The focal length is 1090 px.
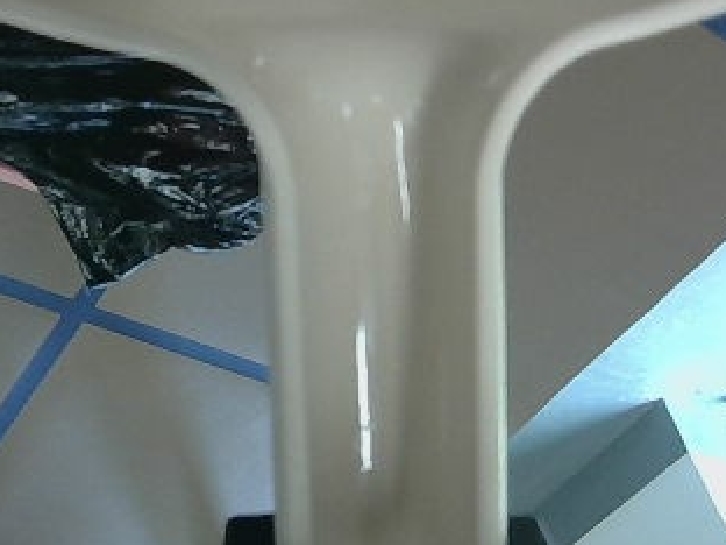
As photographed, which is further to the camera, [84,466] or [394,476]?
[84,466]

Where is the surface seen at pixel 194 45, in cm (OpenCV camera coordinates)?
(-2.3, -3.1, 15.0)

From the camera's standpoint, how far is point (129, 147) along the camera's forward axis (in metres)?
0.28

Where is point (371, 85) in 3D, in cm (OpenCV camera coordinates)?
(0.1, -2.5, 14.9)

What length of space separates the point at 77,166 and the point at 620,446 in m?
1.74

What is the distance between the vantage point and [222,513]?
1.857 ft

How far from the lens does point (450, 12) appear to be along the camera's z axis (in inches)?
6.45

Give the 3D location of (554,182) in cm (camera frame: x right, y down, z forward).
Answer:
(8.0, -3.7, 46.0)

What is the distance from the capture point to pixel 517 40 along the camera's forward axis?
14.8 cm

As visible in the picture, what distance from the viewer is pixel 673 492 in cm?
179.3

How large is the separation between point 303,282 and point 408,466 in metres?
0.03

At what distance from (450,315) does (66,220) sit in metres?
0.18

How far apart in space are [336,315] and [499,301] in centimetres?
2.1

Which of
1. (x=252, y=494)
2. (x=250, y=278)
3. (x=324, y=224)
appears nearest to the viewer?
(x=324, y=224)

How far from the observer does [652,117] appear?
0.45m

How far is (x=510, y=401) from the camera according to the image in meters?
0.55

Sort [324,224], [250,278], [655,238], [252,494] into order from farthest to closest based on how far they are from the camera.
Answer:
[252,494], [655,238], [250,278], [324,224]

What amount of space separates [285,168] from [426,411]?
0.123 feet

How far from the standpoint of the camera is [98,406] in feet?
1.62

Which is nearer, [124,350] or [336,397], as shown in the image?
[336,397]

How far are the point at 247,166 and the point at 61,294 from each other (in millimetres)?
180

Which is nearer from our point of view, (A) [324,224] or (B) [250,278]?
(A) [324,224]

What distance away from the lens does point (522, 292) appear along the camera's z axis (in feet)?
1.64
